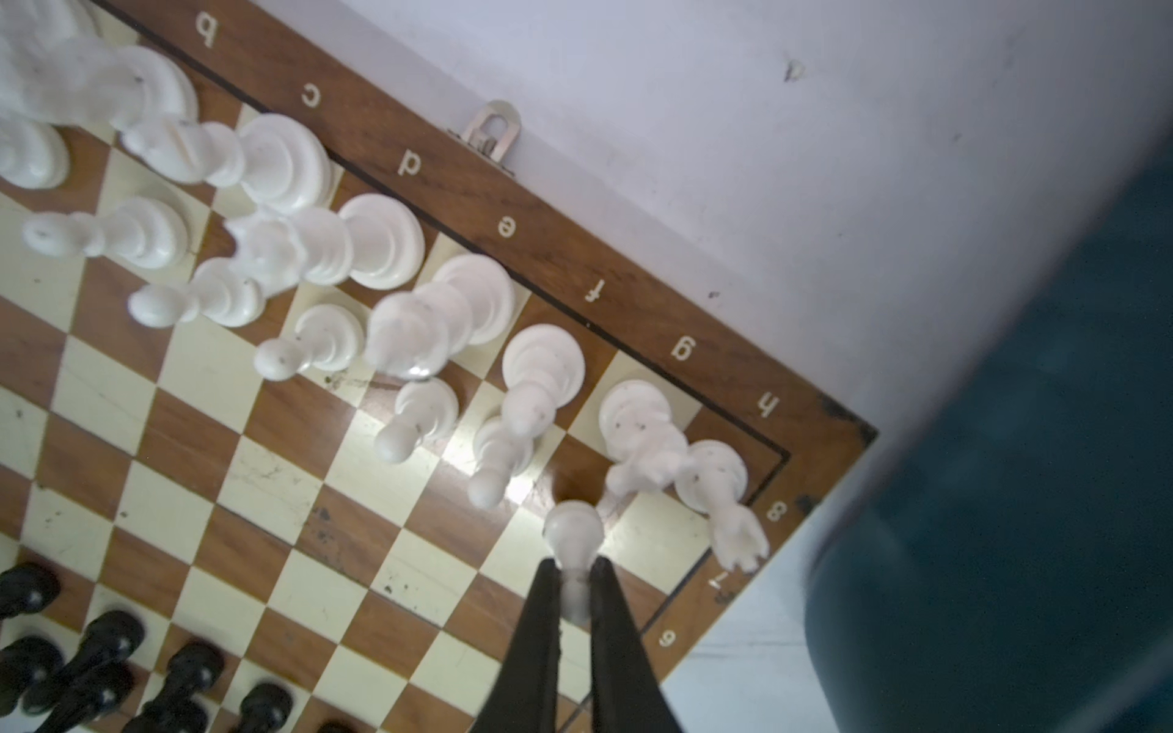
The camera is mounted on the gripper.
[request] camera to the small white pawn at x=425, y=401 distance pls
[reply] ~0.101m
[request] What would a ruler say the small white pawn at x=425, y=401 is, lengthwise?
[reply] ~0.022m
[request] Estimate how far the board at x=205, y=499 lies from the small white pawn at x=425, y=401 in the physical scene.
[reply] ~0.081m
